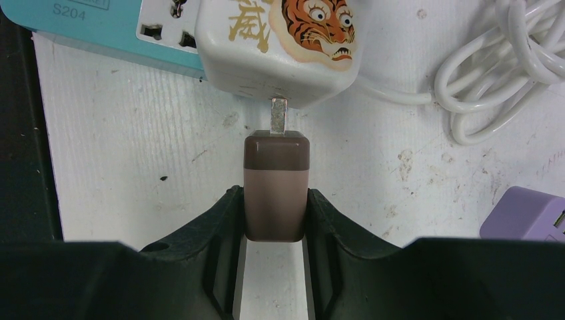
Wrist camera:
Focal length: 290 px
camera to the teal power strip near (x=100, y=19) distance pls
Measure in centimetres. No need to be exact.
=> Roughly 14 centimetres.
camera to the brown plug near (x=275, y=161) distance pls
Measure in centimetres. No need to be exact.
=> Roughly 11 centimetres.
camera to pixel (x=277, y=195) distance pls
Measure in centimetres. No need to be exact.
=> Roughly 12 centimetres.
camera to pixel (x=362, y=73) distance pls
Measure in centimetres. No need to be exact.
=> Roughly 19 centimetres.
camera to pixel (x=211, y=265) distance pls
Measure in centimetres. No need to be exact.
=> Roughly 8 centimetres.
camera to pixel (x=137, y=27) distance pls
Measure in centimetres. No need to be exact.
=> Roughly 14 centimetres.
